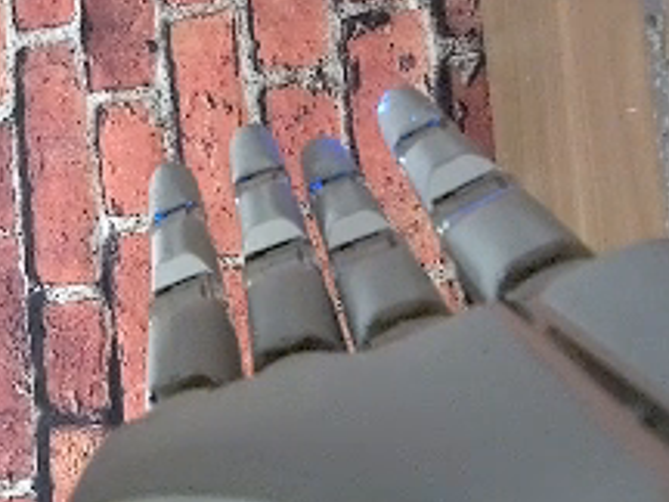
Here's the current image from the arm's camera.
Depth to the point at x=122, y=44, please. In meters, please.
0.533
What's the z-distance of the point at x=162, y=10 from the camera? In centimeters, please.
53.3
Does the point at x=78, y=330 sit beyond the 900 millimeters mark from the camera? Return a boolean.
false
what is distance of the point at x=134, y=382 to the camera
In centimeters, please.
53.8
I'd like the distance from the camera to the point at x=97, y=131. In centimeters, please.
53.4
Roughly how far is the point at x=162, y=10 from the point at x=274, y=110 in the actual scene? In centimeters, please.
11.9
